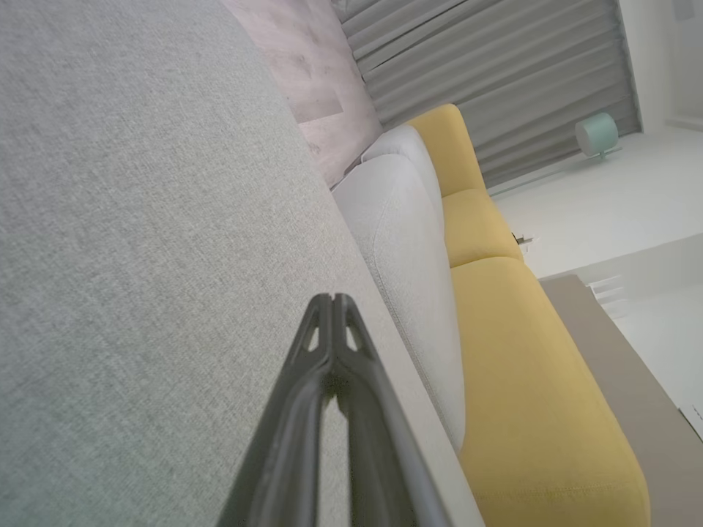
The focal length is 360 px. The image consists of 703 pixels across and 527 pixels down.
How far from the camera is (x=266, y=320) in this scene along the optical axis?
19.5 cm

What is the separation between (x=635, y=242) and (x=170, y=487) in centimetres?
222.9

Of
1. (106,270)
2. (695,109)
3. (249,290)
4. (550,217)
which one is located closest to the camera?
(106,270)

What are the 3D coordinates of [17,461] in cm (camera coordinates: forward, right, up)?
(8.6, -9.1, -5.4)

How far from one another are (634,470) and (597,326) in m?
0.846

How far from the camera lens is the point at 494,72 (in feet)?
10.300

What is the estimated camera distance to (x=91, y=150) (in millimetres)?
137

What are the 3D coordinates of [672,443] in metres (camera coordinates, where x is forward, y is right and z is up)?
(0.949, 0.867, -0.487)

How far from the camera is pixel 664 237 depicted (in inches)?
68.14

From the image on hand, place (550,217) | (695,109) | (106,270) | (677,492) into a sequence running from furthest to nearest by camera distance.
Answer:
(695,109)
(550,217)
(677,492)
(106,270)

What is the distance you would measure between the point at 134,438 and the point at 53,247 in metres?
0.070

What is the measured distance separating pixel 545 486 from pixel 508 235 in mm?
1354

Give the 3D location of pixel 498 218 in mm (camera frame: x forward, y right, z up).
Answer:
(2072, 823, 252)

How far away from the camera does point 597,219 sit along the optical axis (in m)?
2.159

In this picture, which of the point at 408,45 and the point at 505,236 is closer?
the point at 505,236

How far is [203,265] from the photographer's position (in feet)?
0.550

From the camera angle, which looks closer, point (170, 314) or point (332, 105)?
point (170, 314)

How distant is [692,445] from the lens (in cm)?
92.5

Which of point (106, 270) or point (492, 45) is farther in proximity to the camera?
point (492, 45)

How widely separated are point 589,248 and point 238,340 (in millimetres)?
2181

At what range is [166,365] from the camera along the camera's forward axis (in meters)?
0.133

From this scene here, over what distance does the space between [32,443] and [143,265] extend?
0.230ft

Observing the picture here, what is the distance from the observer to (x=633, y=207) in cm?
209.8
